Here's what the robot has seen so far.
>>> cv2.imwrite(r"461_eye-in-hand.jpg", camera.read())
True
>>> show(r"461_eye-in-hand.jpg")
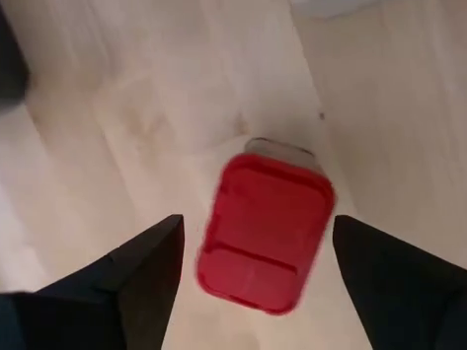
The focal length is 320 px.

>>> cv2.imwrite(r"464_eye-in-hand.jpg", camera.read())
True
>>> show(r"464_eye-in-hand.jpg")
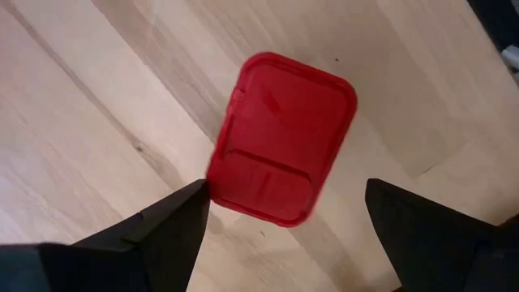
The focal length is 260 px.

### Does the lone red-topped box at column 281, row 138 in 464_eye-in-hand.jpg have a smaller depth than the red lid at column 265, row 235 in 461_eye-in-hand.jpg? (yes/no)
yes

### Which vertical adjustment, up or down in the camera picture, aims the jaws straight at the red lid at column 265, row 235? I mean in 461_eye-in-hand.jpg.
down

